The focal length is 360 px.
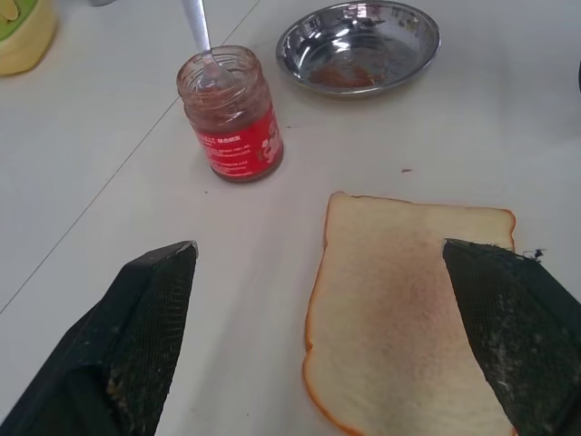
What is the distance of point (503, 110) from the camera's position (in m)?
0.261

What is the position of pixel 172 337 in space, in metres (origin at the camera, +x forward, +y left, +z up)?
(0.081, 0.027, -0.027)

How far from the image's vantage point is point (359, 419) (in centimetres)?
15.6

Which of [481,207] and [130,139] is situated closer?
[481,207]

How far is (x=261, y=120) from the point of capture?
0.738 ft

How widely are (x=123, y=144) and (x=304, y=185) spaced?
0.175m

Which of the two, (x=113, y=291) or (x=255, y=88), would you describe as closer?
(x=113, y=291)

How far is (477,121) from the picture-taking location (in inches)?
10.20

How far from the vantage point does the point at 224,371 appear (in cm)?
18.8

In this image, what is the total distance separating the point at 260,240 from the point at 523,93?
8.93 inches

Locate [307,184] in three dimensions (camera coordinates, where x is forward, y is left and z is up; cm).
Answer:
(25.2, -1.2, 2.5)

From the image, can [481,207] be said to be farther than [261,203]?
No

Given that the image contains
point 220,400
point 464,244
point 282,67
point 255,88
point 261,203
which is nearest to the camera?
point 464,244

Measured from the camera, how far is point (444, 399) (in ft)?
0.506

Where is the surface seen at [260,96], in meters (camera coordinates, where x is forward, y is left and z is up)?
(0.218, 0.019, 0.075)

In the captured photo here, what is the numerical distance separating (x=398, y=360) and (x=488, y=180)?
0.438 ft

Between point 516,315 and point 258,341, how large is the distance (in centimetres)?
14.7

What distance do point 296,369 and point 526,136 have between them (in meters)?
0.216

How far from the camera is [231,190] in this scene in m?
0.262

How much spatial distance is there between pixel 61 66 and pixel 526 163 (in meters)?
0.488

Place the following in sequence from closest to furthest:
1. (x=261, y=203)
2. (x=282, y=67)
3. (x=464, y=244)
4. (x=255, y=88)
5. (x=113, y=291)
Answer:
(x=113, y=291), (x=464, y=244), (x=255, y=88), (x=261, y=203), (x=282, y=67)

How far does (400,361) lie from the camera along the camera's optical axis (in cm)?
16.6

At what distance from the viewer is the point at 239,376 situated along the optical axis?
185 mm
